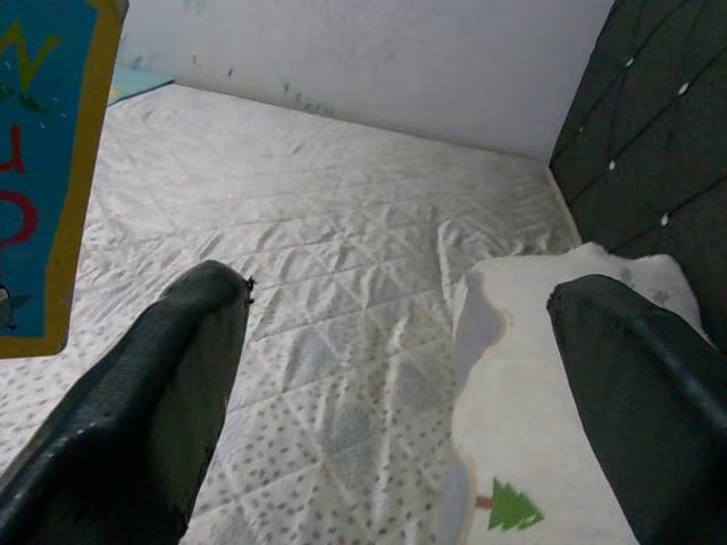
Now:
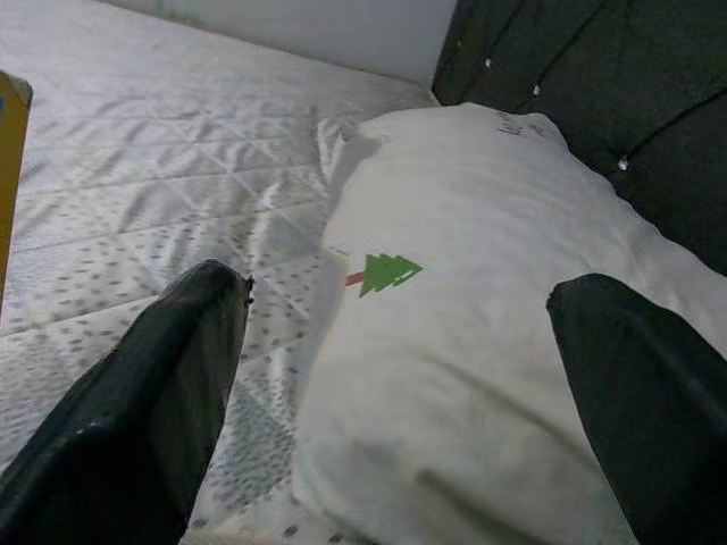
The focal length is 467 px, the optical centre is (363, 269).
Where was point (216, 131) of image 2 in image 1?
[350, 255]
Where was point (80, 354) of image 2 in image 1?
[266, 528]
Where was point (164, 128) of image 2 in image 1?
[308, 258]
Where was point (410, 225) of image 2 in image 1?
[532, 456]
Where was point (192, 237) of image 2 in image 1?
[338, 394]
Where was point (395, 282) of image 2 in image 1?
[520, 525]
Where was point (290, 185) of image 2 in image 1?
[416, 320]
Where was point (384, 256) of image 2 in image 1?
[509, 487]
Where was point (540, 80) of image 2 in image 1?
[669, 212]
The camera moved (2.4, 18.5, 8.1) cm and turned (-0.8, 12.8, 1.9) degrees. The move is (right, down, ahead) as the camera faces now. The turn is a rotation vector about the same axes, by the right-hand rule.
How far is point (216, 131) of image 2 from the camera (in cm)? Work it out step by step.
In image 1: (350, 255)
Lens distortion: small
With the camera's turn undone = (350, 255) rotated by (0.8, -12.8, -1.9) degrees = (243, 250)
Shift in y = 250 - 131 = 119 px
Pixels from centre = 250 - 269 = -19 px
Depth = (focal length * move down - pixels from centre * move ahead) / shift = (467 * 18.5 - (-19) * 8.1) / 119 = (8639.5 - (-153.9)) / 119 = 8793.4 / 119 = 73.9 cm
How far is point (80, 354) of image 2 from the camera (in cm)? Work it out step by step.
In image 1: (266, 528)
Lens distortion: small
With the camera's turn undone = (266, 528) rotated by (0.8, -12.8, -1.9) degrees = (161, 543)
Shift in y = 543 - 354 = 189 px
Pixels from centre = 543 - 269 = 274 px
Depth = (focal length * move down - pixels from centre * move ahead) / shift = (467 * 18.5 - 274 * 8.1) / 189 = (8639.5 - 2219.4) / 189 = 6420.1 / 189 = 34.0 cm
